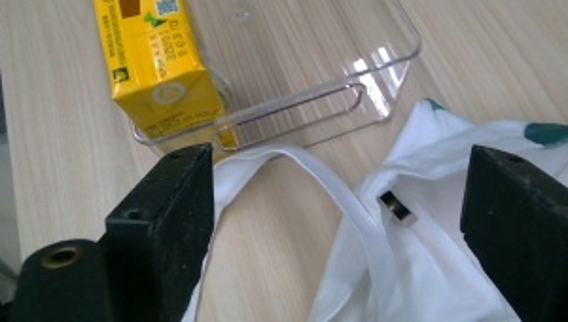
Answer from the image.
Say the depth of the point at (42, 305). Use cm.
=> 5.7 centimetres
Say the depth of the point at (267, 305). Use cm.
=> 24.5 centimetres
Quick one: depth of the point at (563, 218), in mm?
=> 66 millimetres
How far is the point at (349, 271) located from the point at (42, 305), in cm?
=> 16.7 centimetres
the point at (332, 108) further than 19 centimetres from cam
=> yep
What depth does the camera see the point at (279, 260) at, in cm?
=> 25.3 centimetres
